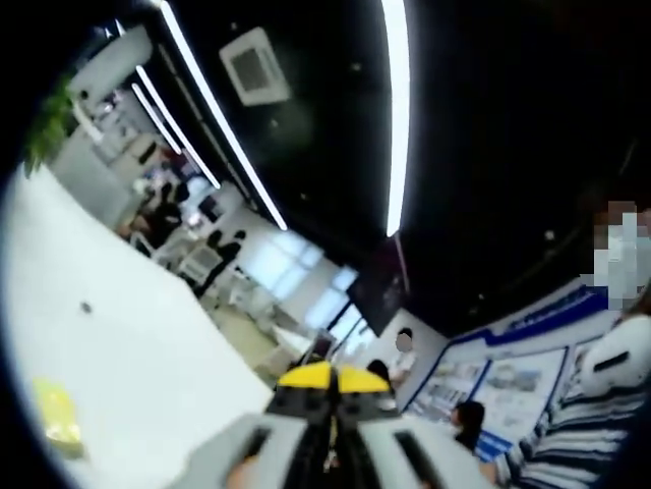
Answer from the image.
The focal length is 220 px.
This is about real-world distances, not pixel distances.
Straight-line distance, the spot at <175, 156> to the spot at <212, 213>: one hundred seventeen centimetres.
The spot at <212, 213> is at a depth of two hundred ninety-seven centimetres.
Looking at the spot at <250, 252> and the spot at <175, 156>, the one further back is the spot at <250, 252>.
